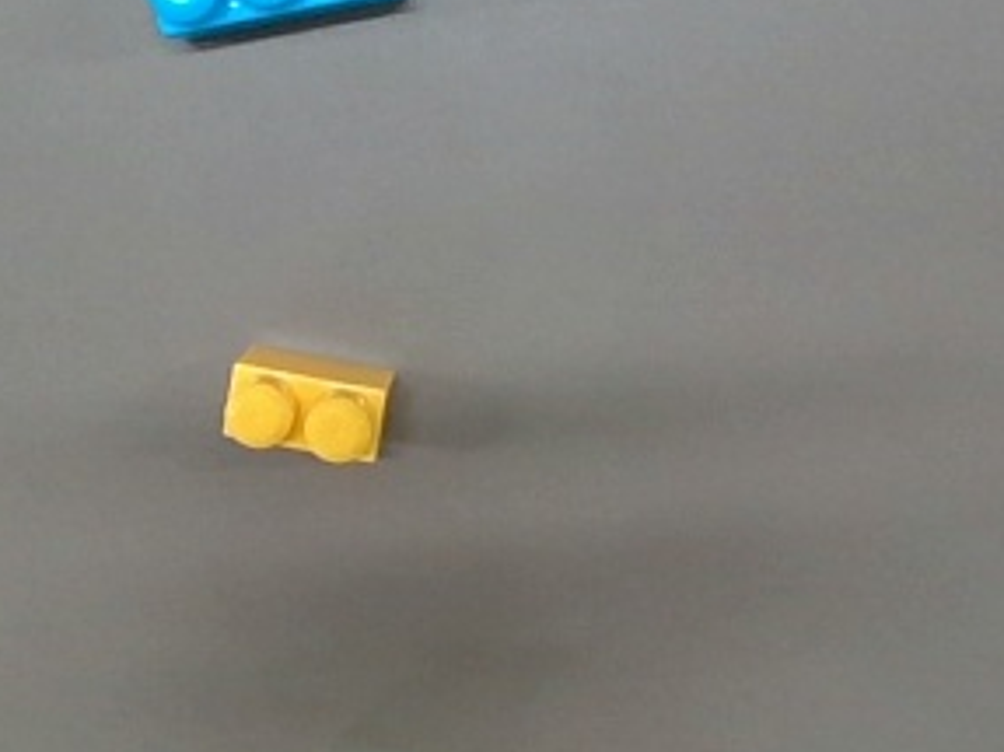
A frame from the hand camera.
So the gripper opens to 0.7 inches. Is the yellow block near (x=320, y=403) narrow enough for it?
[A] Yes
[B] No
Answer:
B
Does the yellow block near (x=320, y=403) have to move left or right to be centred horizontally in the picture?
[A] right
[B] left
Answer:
A
